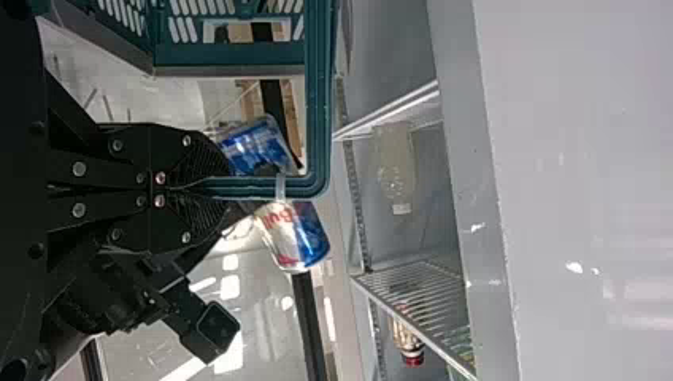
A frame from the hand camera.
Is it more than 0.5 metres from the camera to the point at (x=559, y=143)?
no
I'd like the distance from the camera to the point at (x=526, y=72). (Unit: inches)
7.9
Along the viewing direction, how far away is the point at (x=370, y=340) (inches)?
28.1
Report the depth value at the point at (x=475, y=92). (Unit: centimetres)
20.1
